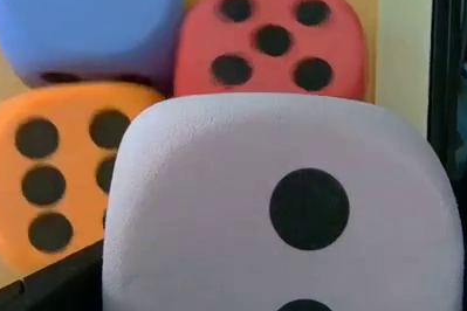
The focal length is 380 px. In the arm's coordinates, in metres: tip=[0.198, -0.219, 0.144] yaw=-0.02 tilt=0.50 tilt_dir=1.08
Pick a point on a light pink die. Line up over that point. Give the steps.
Light pink die: at (282, 243)
Where the gripper would land: (271, 253)
Error right in the image ≈ -0.006 m (measured parallel to the ground, though from here the point appears right of the landing spot)
Error up in the image ≈ 0.004 m
Image right, in the arm's axes = (cos(yaw), sin(yaw)) = (cos(-0.02), sin(-0.02)) = (1.000, -0.020)
Image up, in the arm's axes = (-sin(yaw), cos(yaw)) = (0.020, 1.000)
Move = error right × image right + error up × image up = -0.006 × (1.000, -0.020) + 0.004 × (0.020, 1.000) = (-0.006, 0.004) m
New position = tip + move = (0.198, -0.219) + (-0.006, 0.004) = (0.192, -0.215) m
Distance to move = √((-0.006)² + 0.004²) = 0.007 m
Lined up before the move (within 0.02 m)? 0.007 < 0.02, so yes
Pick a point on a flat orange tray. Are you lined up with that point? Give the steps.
Flat orange tray: at (397, 45)
Where the gripper would land: (271, 253)
Error right in the image ≈ 0.138 m
Error up in the image ≈ 0.136 m
Image right, in the arm's axes = (cos(yaw), sin(yaw)) = (cos(-0.02), sin(-0.02)) = (1.000, -0.020)
Image up, in the arm's axes = (-sin(yaw), cos(yaw)) = (0.020, 1.000)
Move = error right × image right + error up × image up = 0.138 × (1.000, -0.020) + 0.136 × (0.020, 1.000) = (0.141, 0.133) m
New position = tip + move = (0.198, -0.219) + (0.141, 0.133) = (0.339, -0.086) m
Distance to move = √(0.141² + 0.133²) = 0.194 m
Lined up (within 0.02 m)? 0.194 ≥ 0.02, so no
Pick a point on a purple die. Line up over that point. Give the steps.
Purple die: at (82, 21)
Where the gripper would land: (271, 253)
Error right in the image ≈ -0.064 m
Error up in the image ≈ 0.096 m
Image right, in the arm's axes = (cos(yaw), sin(yaw)) = (cos(-0.02), sin(-0.02)) = (1.000, -0.020)
Image up, in the arm's axes = (-sin(yaw), cos(yaw)) = (0.020, 1.000)
Move = error right × image right + error up × image up = -0.064 × (1.000, -0.020) + 0.096 × (0.020, 1.000) = (-0.062, 0.097) m
New position = tip + move = (0.198, -0.219) + (-0.062, 0.097) = (0.136, -0.122) m
Distance to move = √((-0.062)² + 0.097²) = 0.115 m
Lined up before the move (within 0.02 m)? 0.115 ≥ 0.02, so no
